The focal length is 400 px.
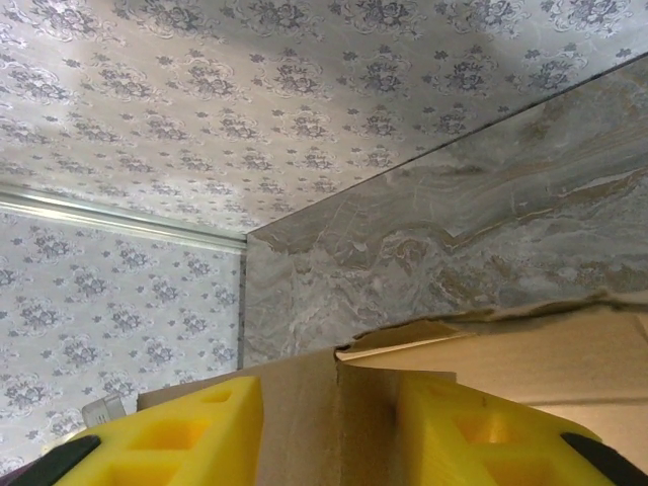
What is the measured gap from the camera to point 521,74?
1.306 feet

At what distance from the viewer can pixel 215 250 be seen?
2.811 feet

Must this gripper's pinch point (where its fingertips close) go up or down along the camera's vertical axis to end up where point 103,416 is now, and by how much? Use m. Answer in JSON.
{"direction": "down", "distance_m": 0.083}

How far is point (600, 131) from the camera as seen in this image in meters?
0.387

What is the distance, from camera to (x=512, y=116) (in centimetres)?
45.9

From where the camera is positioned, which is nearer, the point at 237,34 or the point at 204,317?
the point at 237,34

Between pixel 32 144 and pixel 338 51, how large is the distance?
0.412m

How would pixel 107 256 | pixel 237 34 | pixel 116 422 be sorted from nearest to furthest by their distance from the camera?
pixel 116 422, pixel 237 34, pixel 107 256

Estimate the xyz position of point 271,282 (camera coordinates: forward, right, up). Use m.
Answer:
(0.773, -0.104, -0.077)

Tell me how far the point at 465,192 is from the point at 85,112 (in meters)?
0.454

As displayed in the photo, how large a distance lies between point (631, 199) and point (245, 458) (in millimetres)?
418

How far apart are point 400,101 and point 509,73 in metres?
0.112

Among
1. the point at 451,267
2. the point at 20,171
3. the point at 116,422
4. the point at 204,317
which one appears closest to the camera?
the point at 116,422

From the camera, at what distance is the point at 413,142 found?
20.47 inches

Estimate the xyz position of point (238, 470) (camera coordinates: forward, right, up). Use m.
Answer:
(0.073, -0.016, -0.042)

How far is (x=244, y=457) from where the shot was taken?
77 mm

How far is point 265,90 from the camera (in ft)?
1.360

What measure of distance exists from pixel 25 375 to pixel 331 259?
49.9cm

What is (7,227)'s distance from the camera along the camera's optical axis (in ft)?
2.030

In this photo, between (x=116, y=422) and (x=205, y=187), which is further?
(x=205, y=187)

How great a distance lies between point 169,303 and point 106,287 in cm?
11.6

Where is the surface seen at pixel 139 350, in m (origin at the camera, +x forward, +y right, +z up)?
(0.709, -0.336, -0.194)

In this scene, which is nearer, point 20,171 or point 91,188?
point 20,171

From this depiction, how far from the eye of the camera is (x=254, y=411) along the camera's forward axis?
0.283 feet

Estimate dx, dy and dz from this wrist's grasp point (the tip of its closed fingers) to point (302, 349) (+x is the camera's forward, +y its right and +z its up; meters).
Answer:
(0.577, -0.040, -0.145)

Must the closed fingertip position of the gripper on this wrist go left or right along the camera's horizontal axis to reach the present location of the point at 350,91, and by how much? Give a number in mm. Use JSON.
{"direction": "right", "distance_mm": 26}

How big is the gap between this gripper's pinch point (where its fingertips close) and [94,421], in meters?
0.248
